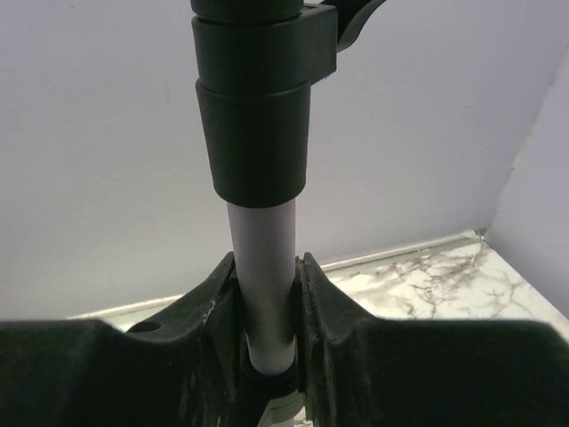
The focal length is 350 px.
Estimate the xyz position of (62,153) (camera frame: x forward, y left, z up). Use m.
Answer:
(0.375, 0.245, 0.068)

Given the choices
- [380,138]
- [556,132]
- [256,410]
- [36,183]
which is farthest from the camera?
[556,132]

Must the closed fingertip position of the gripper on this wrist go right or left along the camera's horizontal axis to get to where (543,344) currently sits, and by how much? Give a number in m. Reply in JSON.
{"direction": "right", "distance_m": 0.030}

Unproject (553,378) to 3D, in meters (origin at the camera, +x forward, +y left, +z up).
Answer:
(0.031, -0.024, -0.014)

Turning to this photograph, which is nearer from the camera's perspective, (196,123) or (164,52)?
(164,52)

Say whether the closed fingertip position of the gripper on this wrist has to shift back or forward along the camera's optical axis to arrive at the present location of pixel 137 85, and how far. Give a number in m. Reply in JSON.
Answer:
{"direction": "forward", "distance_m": 0.204}

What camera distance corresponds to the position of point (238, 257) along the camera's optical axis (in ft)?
0.334

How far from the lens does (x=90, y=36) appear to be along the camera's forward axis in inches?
12.50

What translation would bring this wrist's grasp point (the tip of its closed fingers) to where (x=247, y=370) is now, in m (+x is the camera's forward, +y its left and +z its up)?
(-0.014, 0.010, -0.041)

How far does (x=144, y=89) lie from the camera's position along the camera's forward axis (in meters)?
0.357

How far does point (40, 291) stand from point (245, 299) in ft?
1.662

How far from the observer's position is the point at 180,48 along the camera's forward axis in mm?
343

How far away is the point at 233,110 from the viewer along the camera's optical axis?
0.072m

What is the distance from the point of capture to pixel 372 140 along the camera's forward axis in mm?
482

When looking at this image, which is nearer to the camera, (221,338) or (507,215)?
(221,338)

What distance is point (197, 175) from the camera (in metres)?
0.437

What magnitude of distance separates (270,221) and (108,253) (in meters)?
0.457

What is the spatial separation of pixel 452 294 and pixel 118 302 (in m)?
0.526

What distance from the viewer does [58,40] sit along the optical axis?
31.2 centimetres

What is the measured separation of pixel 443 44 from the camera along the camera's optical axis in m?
0.425

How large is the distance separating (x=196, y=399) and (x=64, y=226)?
449 millimetres

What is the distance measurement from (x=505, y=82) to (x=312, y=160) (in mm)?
297

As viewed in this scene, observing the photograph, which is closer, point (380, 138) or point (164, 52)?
point (164, 52)

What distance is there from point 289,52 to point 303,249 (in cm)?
52.0

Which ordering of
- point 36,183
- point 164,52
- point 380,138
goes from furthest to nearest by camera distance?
point 380,138 > point 36,183 > point 164,52

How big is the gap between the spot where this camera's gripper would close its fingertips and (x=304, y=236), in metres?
0.413

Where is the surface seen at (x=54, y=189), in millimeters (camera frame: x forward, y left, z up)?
(399, 269, 30)
